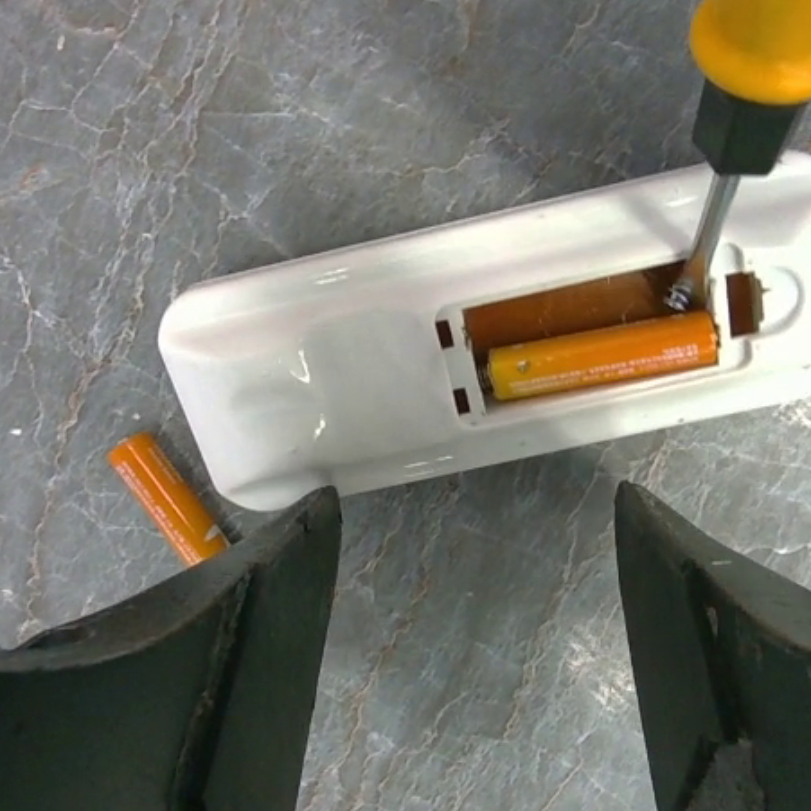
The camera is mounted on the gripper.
(1) Let me know the depth of the white remote control at (333, 360).
a) 2.6 cm
b) 7.8 cm
c) 4.5 cm
d) 13.5 cm
Solution: d
(2) need to line the fingers up with the orange-handled screwdriver at (761, 56), which way, left or right?
a) right
b) left
Solution: a
(3) what sideways move puts the gripper in line with the white remote control at (333, 360)?
a) right: 2.7 cm
b) left: 2.7 cm
Solution: b
(4) Depth of the orange-handled screwdriver at (761, 56) from the viewer?
a) 16.3 cm
b) 3.6 cm
c) 7.6 cm
Solution: c
